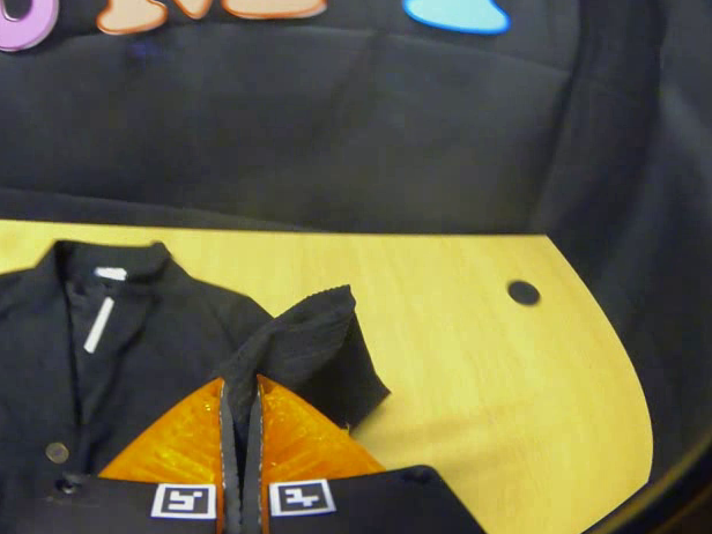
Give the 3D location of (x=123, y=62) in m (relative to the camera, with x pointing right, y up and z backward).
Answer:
(-0.345, 0.380, -0.445)

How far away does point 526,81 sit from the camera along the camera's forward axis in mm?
506

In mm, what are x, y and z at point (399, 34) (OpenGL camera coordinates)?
(95, 373, -462)

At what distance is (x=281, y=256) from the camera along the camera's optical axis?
0.49m

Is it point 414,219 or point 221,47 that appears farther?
point 414,219

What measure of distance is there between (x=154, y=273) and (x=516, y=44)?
25.75 inches

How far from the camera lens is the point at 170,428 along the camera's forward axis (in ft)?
0.32

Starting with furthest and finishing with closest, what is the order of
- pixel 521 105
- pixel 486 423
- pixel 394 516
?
pixel 521 105 > pixel 486 423 > pixel 394 516

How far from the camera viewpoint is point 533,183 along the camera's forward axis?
2.007 feet

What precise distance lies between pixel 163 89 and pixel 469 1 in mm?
516

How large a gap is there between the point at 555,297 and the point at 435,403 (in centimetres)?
28.3

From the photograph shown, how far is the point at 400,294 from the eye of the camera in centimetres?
46.7

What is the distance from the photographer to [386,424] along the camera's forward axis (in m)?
0.32

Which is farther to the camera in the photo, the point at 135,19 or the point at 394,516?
the point at 135,19

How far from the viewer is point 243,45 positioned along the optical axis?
458 mm

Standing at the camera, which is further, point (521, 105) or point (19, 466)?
point (521, 105)

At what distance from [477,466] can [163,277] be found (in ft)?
1.36

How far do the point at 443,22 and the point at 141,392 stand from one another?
2.143 feet

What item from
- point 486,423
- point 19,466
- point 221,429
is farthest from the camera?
point 486,423

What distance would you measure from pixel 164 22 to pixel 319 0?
241 millimetres

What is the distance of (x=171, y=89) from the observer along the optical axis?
48.8cm

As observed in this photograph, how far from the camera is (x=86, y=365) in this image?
11.06 inches

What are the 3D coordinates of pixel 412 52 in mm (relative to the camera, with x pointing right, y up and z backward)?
(110, 345, -479)
